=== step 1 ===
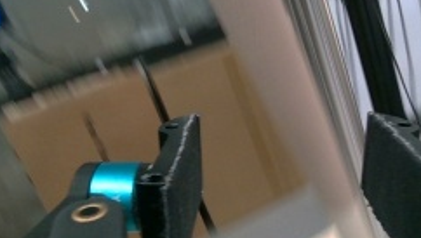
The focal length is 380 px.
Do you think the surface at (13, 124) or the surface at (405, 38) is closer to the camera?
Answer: the surface at (13, 124)
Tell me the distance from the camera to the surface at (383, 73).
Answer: 1.3 meters
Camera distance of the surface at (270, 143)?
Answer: 2.0 meters
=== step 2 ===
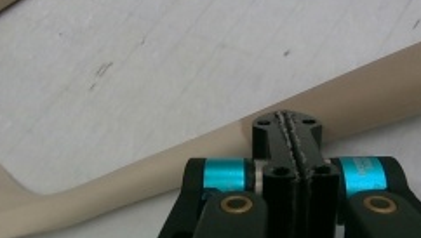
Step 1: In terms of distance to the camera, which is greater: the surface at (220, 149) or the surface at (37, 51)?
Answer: the surface at (37, 51)
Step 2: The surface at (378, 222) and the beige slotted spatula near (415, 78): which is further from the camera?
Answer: the beige slotted spatula near (415, 78)
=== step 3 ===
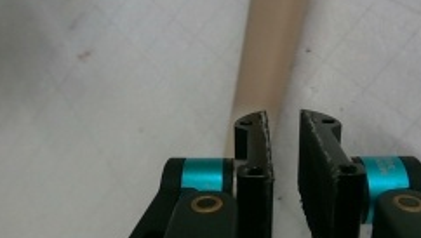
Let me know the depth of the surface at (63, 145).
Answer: 0.2 meters
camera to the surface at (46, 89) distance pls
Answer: 0.2 meters
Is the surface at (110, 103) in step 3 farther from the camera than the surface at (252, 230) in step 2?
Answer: yes
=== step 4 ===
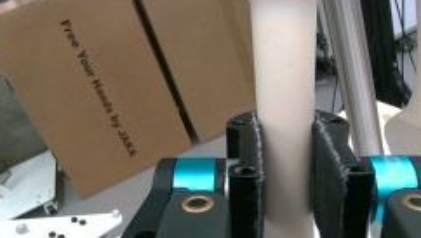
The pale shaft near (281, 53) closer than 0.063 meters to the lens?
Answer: no
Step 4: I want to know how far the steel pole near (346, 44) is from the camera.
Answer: 0.2 meters
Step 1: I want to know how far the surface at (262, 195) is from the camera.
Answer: 2.0 meters
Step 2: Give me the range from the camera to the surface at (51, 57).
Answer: 0.2 meters
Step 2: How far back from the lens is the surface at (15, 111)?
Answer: 0.2 meters
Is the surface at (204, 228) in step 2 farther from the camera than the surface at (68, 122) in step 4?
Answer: no
